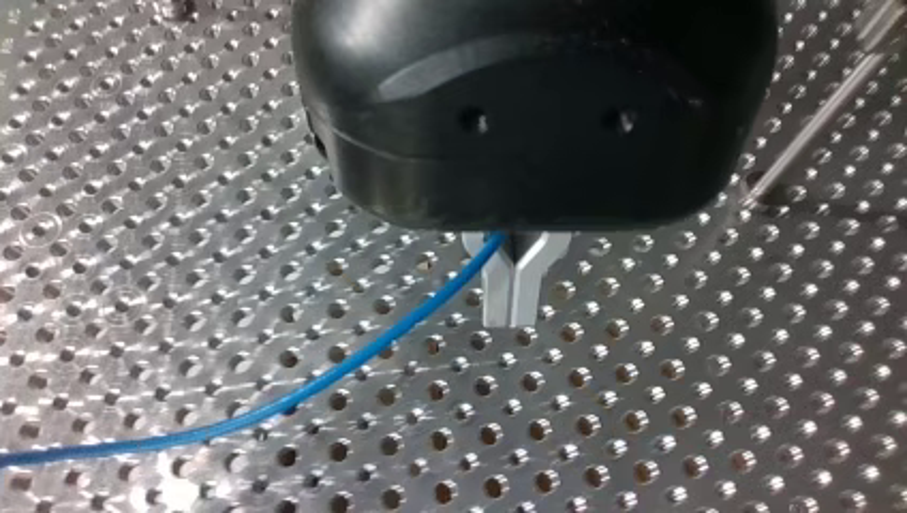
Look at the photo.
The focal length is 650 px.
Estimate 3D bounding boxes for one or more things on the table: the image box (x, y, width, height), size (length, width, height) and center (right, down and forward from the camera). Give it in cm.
thin metal rod: [742, 53, 146, 154], [0.9, 0.7, 9.7], [14.3, -4.7, 26.8] cm

